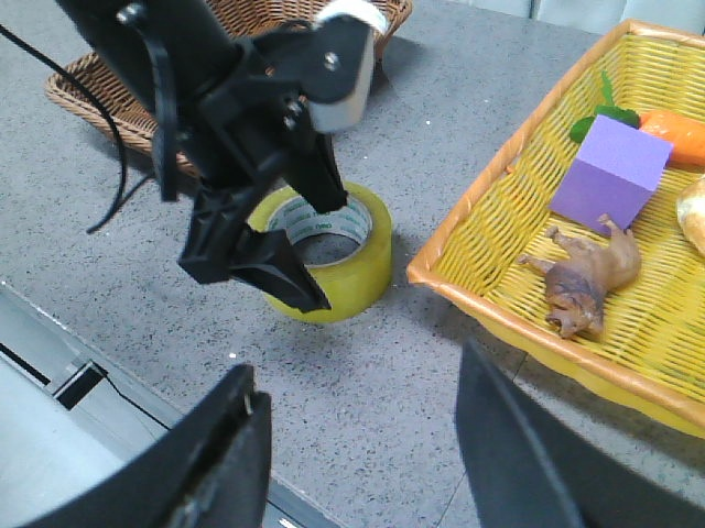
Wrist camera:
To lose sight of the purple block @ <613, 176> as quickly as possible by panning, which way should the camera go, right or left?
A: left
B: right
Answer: A: left
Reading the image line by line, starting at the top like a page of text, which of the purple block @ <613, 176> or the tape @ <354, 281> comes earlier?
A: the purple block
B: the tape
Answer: A: the purple block
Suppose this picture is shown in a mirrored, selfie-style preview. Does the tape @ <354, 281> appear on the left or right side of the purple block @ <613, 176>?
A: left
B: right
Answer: B: right
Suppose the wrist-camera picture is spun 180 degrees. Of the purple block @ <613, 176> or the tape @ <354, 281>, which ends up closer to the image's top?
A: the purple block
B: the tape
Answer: B: the tape
